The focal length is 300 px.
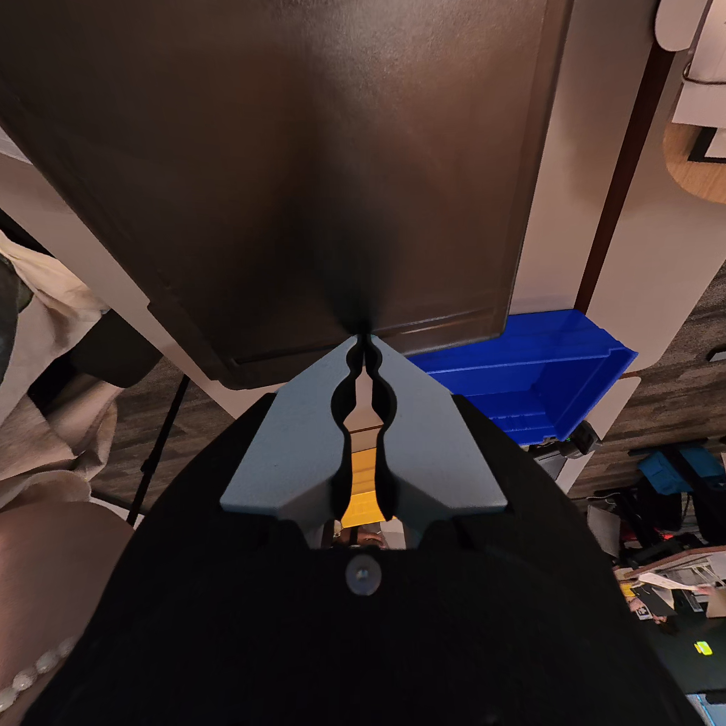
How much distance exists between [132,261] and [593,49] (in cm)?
36.2

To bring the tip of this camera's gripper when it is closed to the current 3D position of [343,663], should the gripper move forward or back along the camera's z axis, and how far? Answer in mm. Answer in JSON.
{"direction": "back", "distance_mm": 112}

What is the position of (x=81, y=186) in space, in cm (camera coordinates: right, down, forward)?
(-9.0, -5.6, 9.7)

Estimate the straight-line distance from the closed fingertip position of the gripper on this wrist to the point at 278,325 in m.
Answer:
0.041

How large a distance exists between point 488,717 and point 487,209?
0.424 feet

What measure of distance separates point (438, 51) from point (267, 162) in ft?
0.183

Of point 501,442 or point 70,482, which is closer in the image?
point 501,442

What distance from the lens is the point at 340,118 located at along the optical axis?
3.54 inches

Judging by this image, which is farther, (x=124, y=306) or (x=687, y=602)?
(x=687, y=602)

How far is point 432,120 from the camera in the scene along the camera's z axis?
9.2 cm

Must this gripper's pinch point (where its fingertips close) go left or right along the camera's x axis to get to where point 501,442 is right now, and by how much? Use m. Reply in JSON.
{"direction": "right", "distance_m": 0.036}

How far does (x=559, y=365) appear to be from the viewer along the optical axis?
1.595ft

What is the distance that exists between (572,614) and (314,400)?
0.070 m

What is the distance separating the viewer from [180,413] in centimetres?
179.4

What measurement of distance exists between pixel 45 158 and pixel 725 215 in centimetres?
57.7

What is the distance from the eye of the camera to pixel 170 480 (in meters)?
2.395

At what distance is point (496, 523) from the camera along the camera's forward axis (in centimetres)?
6.1

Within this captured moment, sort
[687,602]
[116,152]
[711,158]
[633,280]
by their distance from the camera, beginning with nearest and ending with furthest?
[116,152] < [711,158] < [633,280] < [687,602]

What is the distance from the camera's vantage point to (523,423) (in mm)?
527

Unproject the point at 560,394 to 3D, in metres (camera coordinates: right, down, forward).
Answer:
(0.320, 0.050, 0.493)

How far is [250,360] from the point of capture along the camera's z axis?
15.8 cm

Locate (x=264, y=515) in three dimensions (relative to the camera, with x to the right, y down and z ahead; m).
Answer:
(-0.020, 0.031, 0.063)

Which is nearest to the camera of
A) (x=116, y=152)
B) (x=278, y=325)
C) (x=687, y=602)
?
(x=116, y=152)

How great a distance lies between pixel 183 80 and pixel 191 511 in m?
0.108

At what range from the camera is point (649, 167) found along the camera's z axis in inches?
12.01

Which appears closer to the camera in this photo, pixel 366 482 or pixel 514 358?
pixel 514 358

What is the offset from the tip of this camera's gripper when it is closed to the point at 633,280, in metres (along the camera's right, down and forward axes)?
(0.359, -0.095, 0.252)
